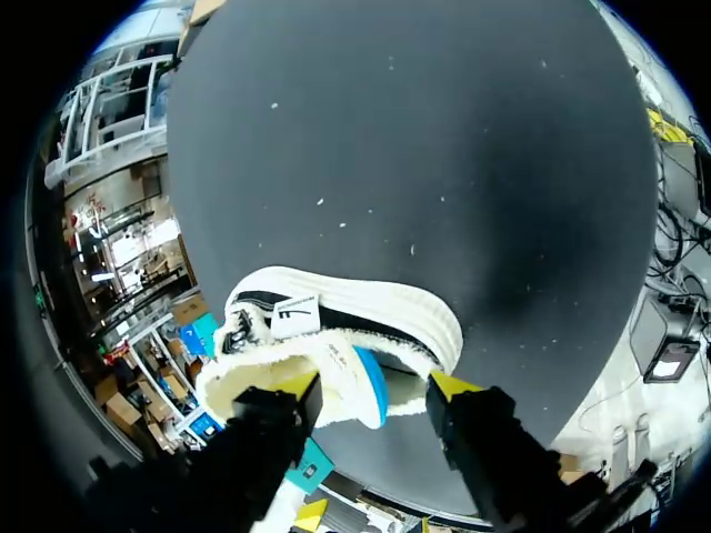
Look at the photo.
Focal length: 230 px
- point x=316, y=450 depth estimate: 52.1cm.
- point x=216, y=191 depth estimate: 23.1cm.
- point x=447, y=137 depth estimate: 9.5cm.
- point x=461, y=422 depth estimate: 6.3cm.
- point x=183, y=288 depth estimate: 200.9cm.
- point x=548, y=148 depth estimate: 7.1cm.
